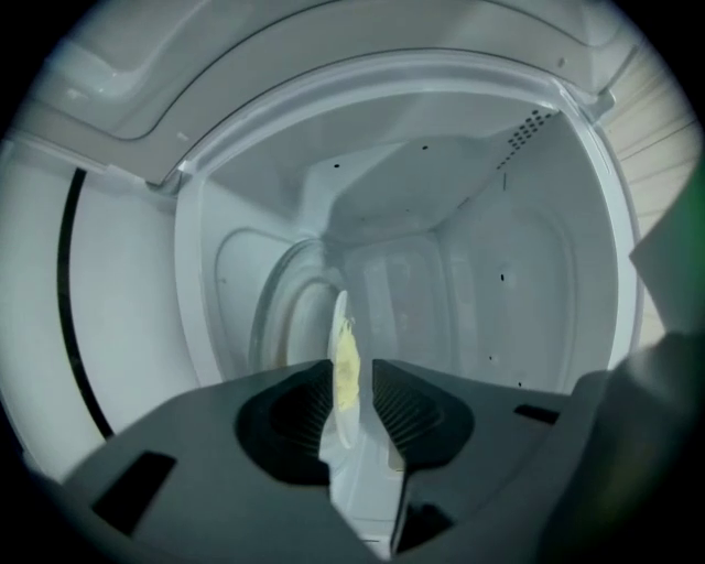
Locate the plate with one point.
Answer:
(338, 324)

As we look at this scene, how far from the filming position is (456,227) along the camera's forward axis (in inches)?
7.19

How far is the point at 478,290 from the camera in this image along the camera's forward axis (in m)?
0.17

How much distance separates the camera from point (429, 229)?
22.1 centimetres

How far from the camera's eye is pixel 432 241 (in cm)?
23.0

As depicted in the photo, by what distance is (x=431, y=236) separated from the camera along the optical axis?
9.03 inches

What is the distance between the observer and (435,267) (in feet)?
0.77
